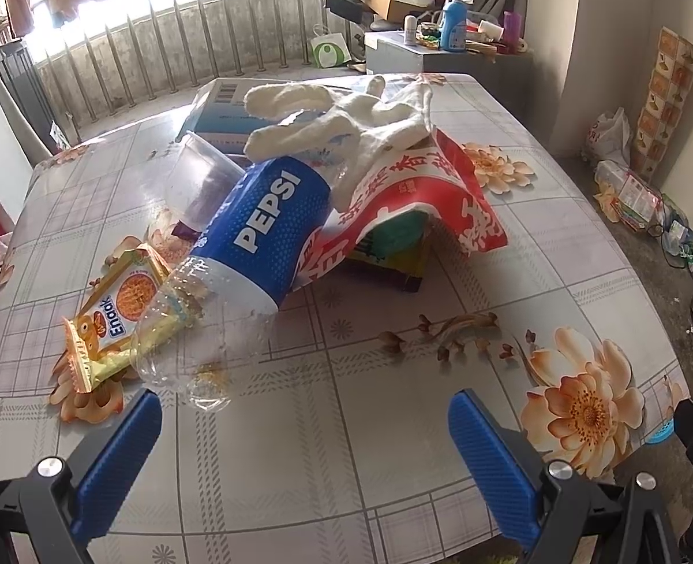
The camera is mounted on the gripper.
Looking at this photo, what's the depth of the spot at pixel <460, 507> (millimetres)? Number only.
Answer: 152
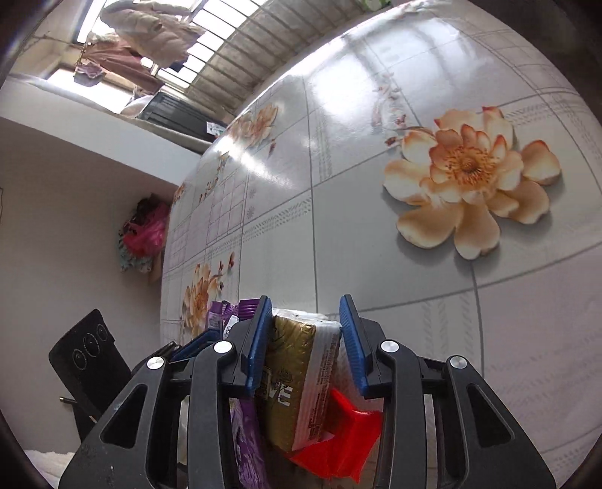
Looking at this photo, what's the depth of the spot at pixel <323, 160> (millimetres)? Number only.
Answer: 194
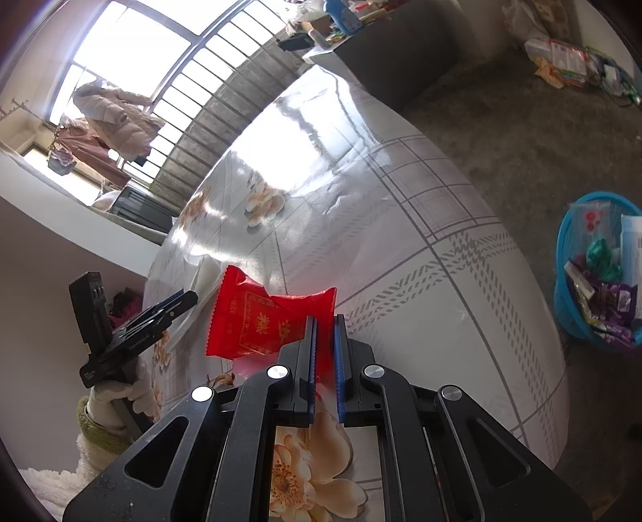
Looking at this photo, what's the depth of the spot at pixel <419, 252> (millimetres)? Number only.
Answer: 122
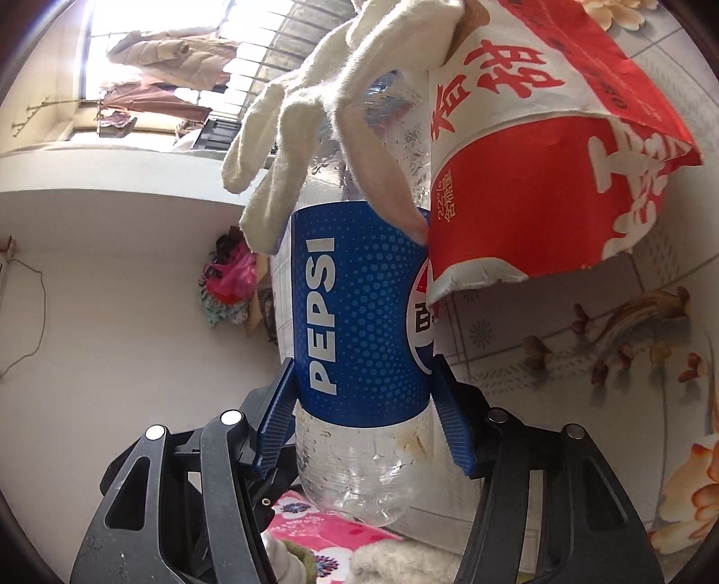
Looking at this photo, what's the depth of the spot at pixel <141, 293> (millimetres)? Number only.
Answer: 1124
